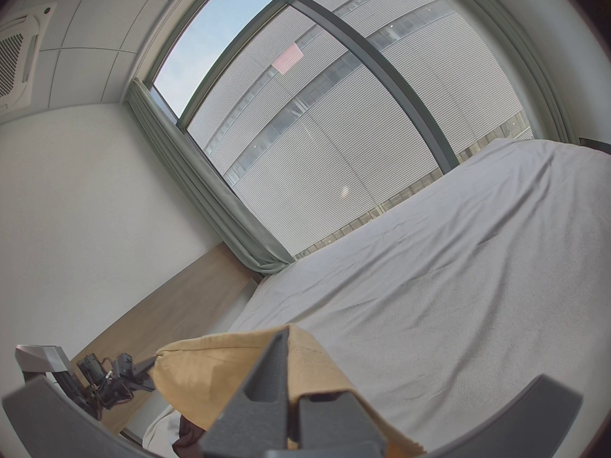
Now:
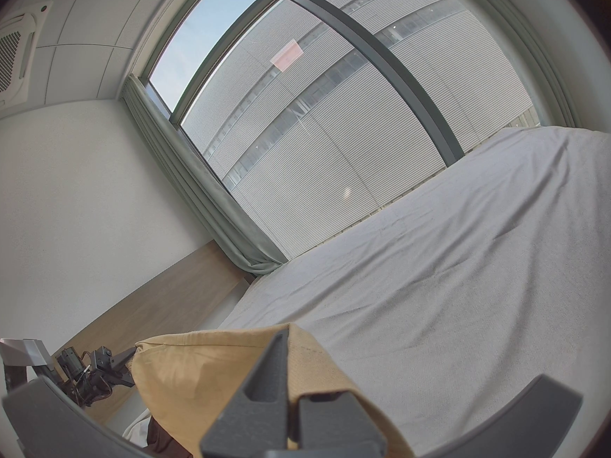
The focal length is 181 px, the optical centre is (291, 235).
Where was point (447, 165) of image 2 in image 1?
[441, 168]
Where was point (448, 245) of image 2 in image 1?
[440, 249]
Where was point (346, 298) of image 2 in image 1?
[355, 293]
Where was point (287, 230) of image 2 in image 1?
[293, 232]
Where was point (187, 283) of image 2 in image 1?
[200, 284]
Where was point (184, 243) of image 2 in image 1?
[195, 246]
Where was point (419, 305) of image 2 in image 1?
[416, 297]
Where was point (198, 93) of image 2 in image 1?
[205, 99]
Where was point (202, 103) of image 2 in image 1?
[209, 109]
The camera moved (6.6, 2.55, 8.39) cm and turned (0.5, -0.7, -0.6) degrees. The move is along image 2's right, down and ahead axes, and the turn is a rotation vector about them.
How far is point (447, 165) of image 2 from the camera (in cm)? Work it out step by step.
In image 1: (441, 168)
Lens distortion: too large to triangulate
Depth by eye ≈ 78.9 cm
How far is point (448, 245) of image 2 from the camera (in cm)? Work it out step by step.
In image 1: (440, 249)
Lens distortion: too large to triangulate
Depth by eye ≈ 35.1 cm
